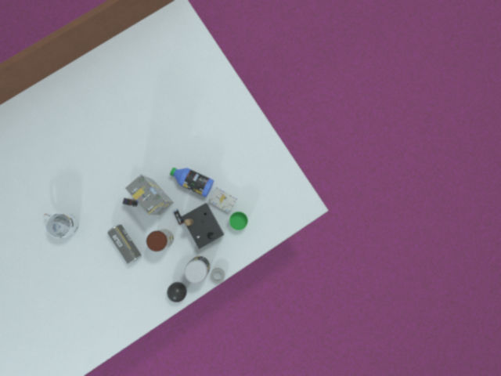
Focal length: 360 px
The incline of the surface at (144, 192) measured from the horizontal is 0 degrees.
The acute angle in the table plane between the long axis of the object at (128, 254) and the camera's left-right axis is 56 degrees.
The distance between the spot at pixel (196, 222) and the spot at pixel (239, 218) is 151 millimeters.
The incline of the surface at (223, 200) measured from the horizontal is 0 degrees.
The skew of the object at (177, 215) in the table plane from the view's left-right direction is 64 degrees.
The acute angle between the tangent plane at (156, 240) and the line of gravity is 90 degrees.
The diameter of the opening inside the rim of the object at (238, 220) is 61 millimeters.
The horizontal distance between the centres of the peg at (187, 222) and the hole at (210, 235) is 81 millimeters.
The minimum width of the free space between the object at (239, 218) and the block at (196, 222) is 34 millimeters.
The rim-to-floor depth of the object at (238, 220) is 39 millimeters.
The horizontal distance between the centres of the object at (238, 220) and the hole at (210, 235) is 104 millimeters.
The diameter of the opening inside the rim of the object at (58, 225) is 78 millimeters.
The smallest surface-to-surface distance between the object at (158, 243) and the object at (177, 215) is 37 millimeters.
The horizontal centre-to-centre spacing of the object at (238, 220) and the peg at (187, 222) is 160 millimeters.
